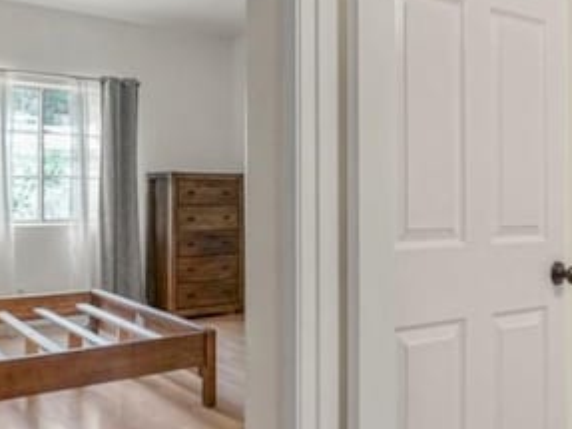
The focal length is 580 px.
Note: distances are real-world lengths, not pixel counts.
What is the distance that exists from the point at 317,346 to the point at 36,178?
406 cm

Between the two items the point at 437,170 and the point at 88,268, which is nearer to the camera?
the point at 437,170

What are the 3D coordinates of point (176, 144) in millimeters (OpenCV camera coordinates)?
(-1066, -670, 5436)

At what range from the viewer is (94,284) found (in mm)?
4914

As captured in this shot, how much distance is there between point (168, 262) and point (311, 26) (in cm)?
407

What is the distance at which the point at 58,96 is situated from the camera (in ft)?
15.4

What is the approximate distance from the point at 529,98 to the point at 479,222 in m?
0.38

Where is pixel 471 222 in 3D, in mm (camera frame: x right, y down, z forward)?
(430, 15, 1478)

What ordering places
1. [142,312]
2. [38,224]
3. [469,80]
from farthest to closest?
1. [38,224]
2. [142,312]
3. [469,80]

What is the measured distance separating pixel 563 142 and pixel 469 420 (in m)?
0.80

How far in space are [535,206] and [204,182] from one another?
3745 millimetres

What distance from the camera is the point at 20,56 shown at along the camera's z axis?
4.43m

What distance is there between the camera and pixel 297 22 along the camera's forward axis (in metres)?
1.20

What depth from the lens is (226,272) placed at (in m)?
5.30

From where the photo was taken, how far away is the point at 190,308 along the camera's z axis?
509 centimetres

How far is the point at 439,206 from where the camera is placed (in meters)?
1.42

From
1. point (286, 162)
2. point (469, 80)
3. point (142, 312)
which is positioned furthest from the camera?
point (142, 312)

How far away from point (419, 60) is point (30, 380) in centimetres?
195

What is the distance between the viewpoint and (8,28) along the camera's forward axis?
4.37 metres

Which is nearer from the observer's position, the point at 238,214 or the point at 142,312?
the point at 142,312

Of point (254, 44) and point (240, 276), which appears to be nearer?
point (254, 44)

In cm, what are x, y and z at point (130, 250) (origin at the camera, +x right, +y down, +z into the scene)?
(-138, 31, 498)

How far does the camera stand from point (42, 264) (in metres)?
4.68
